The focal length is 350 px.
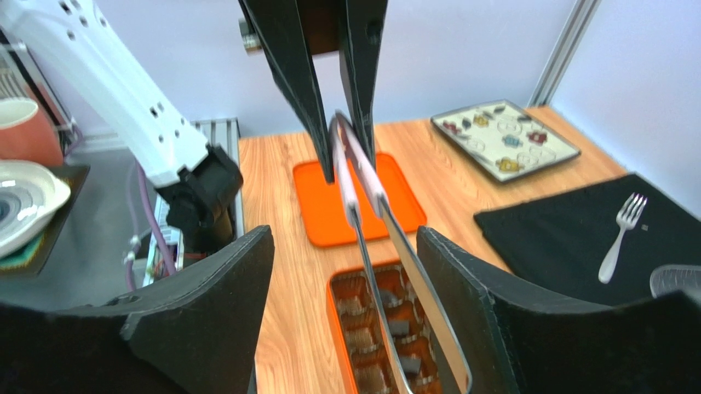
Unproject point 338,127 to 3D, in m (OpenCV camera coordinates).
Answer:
(-0.004, -0.037, 0.193)

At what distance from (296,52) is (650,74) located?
2.475 feet

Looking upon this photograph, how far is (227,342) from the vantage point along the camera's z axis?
0.304 ft

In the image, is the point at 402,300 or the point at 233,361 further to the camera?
the point at 402,300

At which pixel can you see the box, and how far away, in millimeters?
(332, 312), 379 millimeters

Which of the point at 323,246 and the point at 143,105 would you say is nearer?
the point at 143,105

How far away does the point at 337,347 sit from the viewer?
0.382 m

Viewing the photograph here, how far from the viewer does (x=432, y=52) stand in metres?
0.716

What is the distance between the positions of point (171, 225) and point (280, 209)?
0.564ft

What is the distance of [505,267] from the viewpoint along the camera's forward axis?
49.6cm

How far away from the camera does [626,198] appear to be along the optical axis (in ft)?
1.948

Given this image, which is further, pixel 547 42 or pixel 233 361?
pixel 547 42

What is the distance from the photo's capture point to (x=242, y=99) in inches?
27.55

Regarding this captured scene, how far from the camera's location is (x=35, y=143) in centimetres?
53.7

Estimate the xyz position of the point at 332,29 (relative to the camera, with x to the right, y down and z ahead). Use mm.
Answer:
(-7, -82, 174)

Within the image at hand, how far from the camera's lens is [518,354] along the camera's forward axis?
6.0 centimetres

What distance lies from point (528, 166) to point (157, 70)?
68.6cm

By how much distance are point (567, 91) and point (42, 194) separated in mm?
1013
